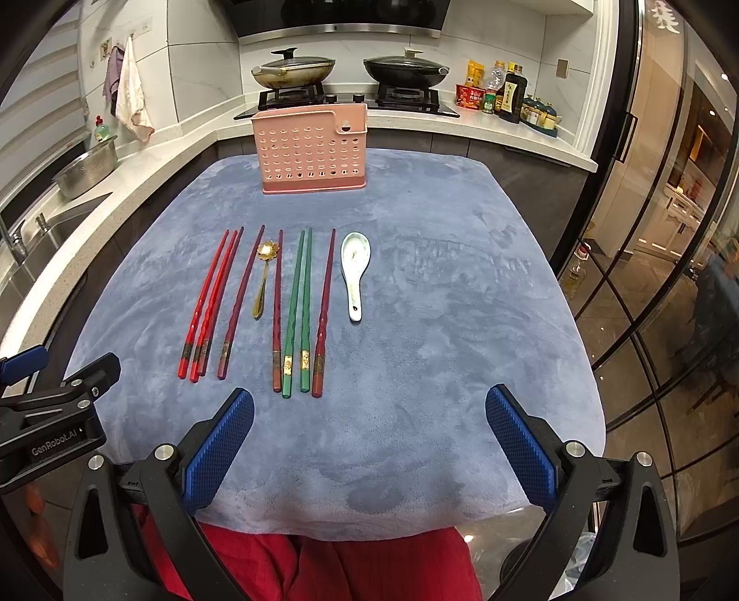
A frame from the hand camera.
What is the true 3D distance from the spot at pixel (548, 149) to the spot at pixel (202, 282)? -> around 40.0 in
What's the camera depth reading for the spot at pixel (418, 412)? -> around 9.0 in
Give me the range from the camera to the spot at pixel (244, 515). -> around 6.5 in
The spot at pixel (548, 149) closer than the spot at pixel (202, 282)? -> no
Looking at this photo, what's the depth of the spot at pixel (479, 385)? -> around 9.6 in
Tell me if the spot at pixel (259, 151) is beyond 8.3 in from the camera. -> yes
Find the distance between the spot at pixel (370, 430) and the camera. -> around 8.6 in
